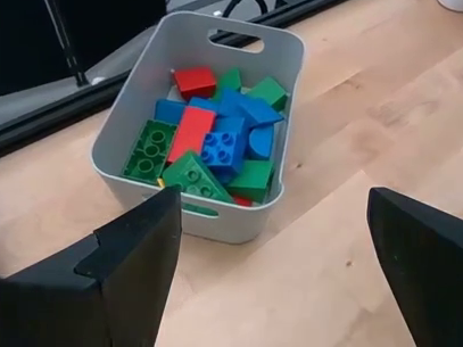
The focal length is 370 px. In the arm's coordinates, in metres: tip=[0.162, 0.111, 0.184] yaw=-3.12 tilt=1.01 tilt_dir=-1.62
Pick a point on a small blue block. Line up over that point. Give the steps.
Small blue block: at (262, 134)
Where the gripper would land: (225, 338)
Gap right in the image ~ 0.028 m
Gap up in the image ~ 0.164 m
Image right, in the arm's axes = (cos(yaw), sin(yaw)) = (cos(-3.12), sin(-3.12)) = (-1.000, -0.022)
Image up, in the arm's axes = (-sin(yaw), cos(yaw)) = (0.022, -1.000)
Move = gap right * image right + gap up * image up = 0.028 * (-1.000, -0.022) + 0.164 * (0.022, -1.000) = (-0.024, -0.165) m
New position = tip + move = (0.162, 0.111) + (-0.024, -0.165) = (0.138, -0.054) m
Distance to move = sqrt((-0.024)**2 + (-0.165)**2) = 0.167 m
Lined up already (within 0.02 m)? 0.167 >= 0.02, so no
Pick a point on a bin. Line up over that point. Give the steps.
Bin: at (181, 47)
Where the gripper would land: (225, 338)
Gap right in the image ~ -0.056 m
Gap up in the image ~ 0.263 m
Image right, in the arm's axes = (cos(yaw), sin(yaw)) = (cos(-3.12), sin(-3.12)) = (-1.000, -0.022)
Image up, in the arm's axes = (-sin(yaw), cos(yaw)) = (0.022, -1.000)
Move = gap right * image right + gap up * image up = -0.056 * (-1.000, -0.022) + 0.263 * (0.022, -1.000) = (0.062, -0.262) m
New position = tip + move = (0.162, 0.111) + (0.062, -0.262) = (0.224, -0.151) m
Distance to move = sqrt(0.062**2 + (-0.262)**2) = 0.269 m
Lined up already (within 0.02 m)? 0.269 >= 0.02, so no
